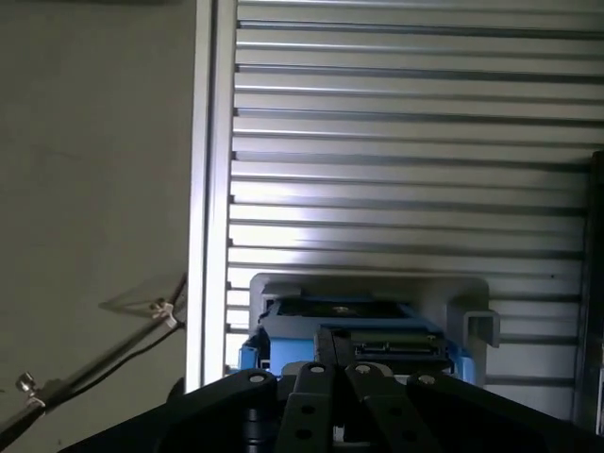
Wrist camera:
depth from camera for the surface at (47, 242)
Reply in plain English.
Roughly 112.9 centimetres from the viewpoint.
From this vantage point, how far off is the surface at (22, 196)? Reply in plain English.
Roughly 112.9 centimetres.
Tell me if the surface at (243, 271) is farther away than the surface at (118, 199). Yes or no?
no
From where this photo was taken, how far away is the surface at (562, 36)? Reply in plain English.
Approximately 33.3 centimetres.
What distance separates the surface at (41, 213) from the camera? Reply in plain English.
112.7 centimetres from the camera.
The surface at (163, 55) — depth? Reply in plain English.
Estimated at 109.4 centimetres.
